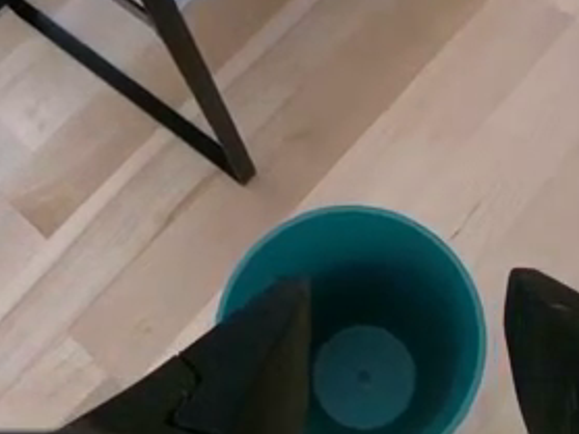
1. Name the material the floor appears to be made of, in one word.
Wood
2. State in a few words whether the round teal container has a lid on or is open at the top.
Open at the top
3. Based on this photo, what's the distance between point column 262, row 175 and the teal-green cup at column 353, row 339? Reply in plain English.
Going straight from point column 262, row 175 to the teal-green cup at column 353, row 339 covers 10 cm.
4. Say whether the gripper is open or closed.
The gripper is open.
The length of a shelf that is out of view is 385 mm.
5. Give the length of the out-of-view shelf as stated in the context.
385 mm
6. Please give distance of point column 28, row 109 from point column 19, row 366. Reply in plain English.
The Euclidean distance from point column 28, row 109 to point column 19, row 366 measures 15 cm.
